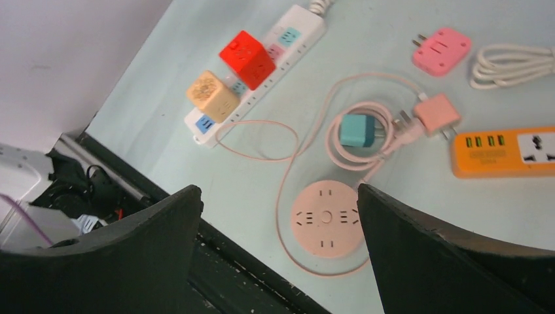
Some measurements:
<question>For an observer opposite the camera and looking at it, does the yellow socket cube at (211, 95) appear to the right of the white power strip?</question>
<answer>Yes</answer>
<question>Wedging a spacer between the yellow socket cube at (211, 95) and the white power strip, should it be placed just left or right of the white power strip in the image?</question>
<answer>Left</answer>
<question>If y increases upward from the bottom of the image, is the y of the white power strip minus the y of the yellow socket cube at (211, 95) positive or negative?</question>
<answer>Positive</answer>
